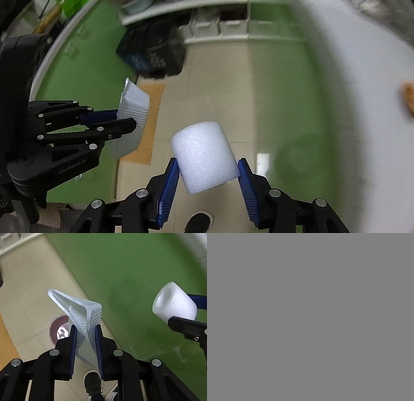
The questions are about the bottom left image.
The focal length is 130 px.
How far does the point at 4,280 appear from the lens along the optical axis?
0.76 m

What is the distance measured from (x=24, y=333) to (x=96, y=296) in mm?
565

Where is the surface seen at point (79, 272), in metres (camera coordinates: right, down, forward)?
(-0.146, -0.280, 0.739)

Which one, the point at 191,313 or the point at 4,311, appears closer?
the point at 191,313

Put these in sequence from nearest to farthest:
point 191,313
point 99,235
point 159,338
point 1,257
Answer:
point 191,313 → point 99,235 → point 159,338 → point 1,257

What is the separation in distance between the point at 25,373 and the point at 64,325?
78.2 centimetres

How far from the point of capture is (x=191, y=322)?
0.11m

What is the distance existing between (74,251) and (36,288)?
1.455 feet

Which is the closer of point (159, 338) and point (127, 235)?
point (127, 235)

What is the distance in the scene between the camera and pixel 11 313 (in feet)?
2.46

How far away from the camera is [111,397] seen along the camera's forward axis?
79.1cm

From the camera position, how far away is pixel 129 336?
0.64 metres

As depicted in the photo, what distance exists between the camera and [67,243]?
2.026 feet

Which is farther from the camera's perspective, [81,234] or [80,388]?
[80,388]

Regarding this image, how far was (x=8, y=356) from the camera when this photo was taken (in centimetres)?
69.0

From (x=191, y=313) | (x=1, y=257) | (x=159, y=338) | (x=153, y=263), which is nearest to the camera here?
(x=191, y=313)

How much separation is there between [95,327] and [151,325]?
358 millimetres

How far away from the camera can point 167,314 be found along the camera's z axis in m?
0.13

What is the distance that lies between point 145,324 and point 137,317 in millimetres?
43

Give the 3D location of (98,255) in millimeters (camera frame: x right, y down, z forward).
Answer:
(-16, -237, 445)

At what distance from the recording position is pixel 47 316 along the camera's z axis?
82.1cm

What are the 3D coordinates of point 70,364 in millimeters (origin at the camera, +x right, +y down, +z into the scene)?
(-20, 31, 75)

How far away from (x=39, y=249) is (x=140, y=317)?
3.320ft
